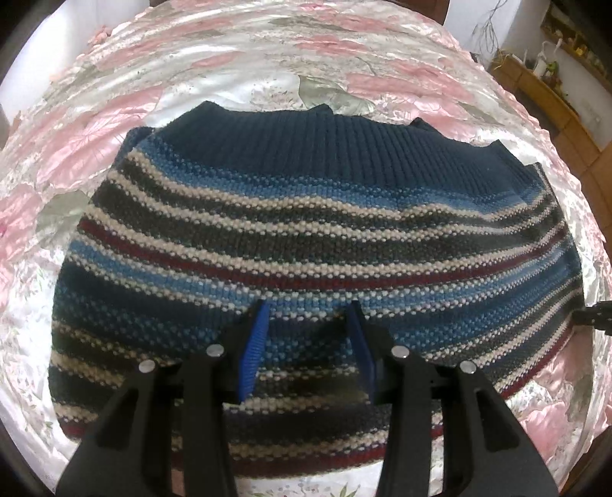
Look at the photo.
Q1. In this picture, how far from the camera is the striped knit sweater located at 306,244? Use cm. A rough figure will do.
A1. About 13 cm from the camera.

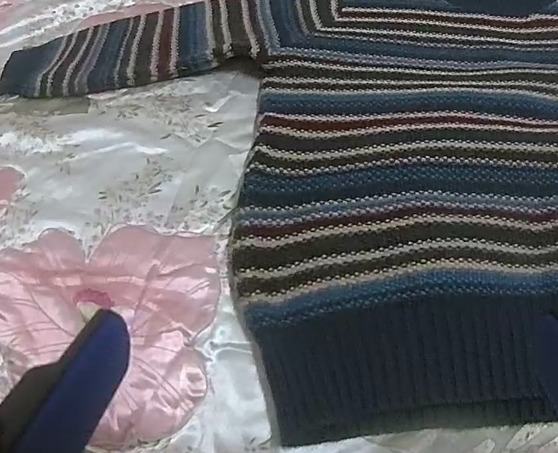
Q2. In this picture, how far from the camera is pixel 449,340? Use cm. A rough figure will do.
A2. About 31 cm from the camera.

